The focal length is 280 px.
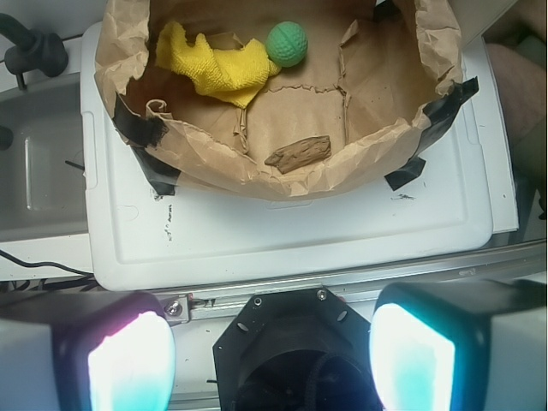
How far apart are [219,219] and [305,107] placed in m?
0.148

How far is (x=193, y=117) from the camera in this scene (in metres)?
0.284

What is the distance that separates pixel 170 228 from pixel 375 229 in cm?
22.1

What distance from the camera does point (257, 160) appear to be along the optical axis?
0.284 meters

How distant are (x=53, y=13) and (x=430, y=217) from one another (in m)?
0.463

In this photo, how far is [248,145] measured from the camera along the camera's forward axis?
0.935 feet

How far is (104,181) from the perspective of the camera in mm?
310

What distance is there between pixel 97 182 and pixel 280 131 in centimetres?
21.1

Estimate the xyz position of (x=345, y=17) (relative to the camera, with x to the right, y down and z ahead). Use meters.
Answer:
(0.087, -0.197, 0.278)

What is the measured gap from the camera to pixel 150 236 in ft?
1.010

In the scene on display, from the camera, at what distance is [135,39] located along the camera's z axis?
181mm

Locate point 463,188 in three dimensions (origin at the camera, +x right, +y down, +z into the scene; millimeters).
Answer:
(224, -23, 299)

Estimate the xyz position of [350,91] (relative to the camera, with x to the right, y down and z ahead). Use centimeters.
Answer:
(9.2, -12.1, 28.4)

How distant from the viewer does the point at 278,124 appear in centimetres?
28.7

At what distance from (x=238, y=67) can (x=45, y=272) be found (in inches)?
12.86

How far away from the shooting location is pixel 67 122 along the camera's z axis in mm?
332

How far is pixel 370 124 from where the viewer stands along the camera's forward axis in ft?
0.919

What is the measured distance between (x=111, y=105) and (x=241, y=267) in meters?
0.198
